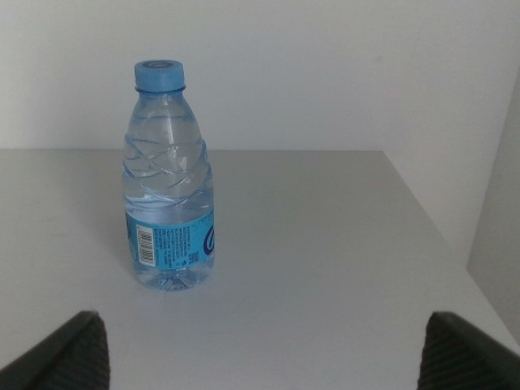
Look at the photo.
Checking alignment with the bottle: does the arm go left or right?
Answer:
Left.
How much does the wrist need to advance for the fingertips to be even with the bottle?
Answer:
23.9cm.
